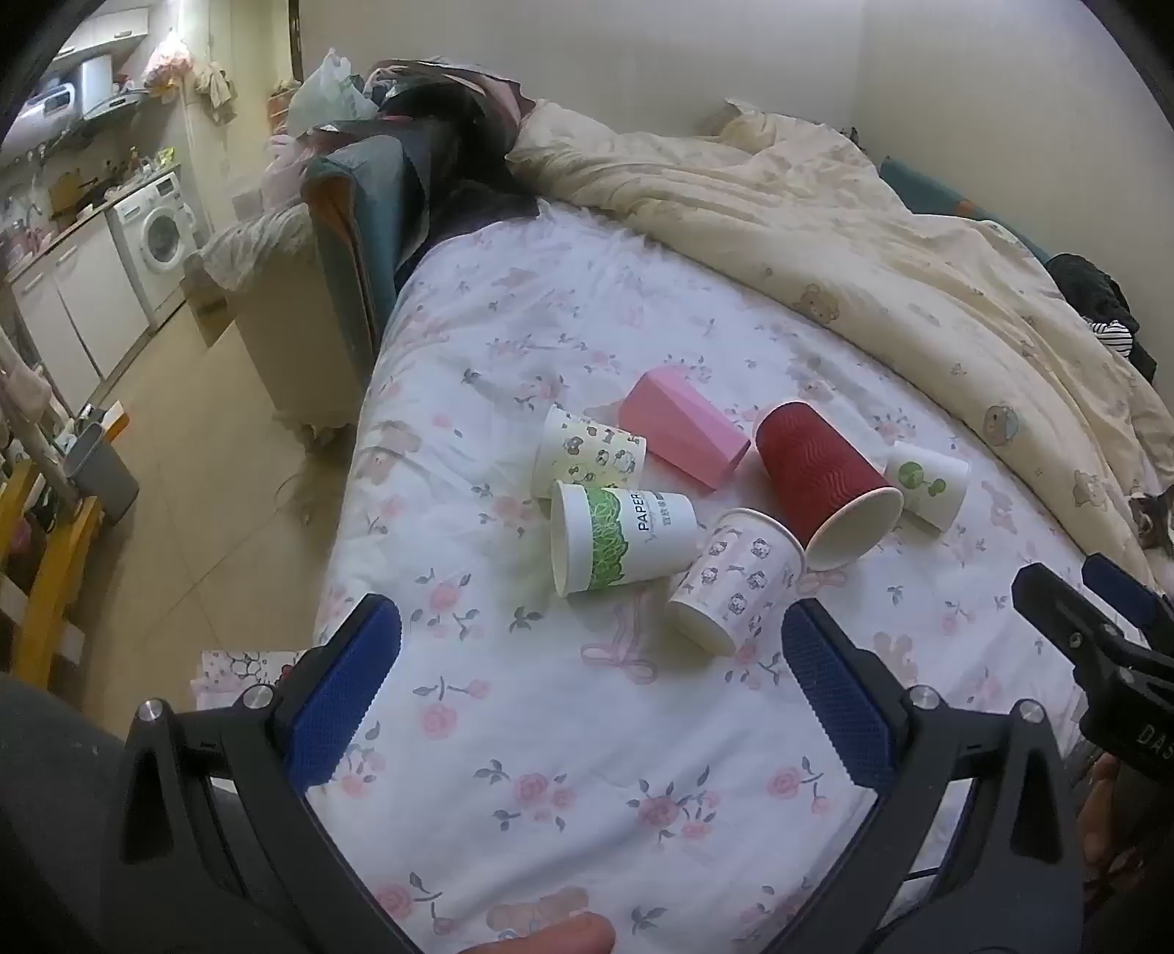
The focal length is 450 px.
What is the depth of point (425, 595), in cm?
26.8
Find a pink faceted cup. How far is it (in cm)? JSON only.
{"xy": [682, 436], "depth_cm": 33.5}
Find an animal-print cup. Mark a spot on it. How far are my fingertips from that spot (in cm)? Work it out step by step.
Where the fingertips would meet: at (588, 588), depth ≈ 13.1 cm
Animal-print cup: at (587, 453), depth ≈ 29.6 cm
Ahead = object depth − fingertip depth = 29.6 − 13.1 = 16.5 cm
Right of the fingertips ≈ -0.1 cm
Down from the fingertips ≈ -4.6 cm
Distance = √(ahead² + right² + down²) = √(16.5² + (-0.1)² + (-4.6)²) = 17.1 cm
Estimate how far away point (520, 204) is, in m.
0.803
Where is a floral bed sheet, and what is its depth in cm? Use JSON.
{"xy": [587, 770], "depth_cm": 20.6}
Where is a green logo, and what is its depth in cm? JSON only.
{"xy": [915, 478], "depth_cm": 31.8}
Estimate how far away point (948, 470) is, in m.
0.301
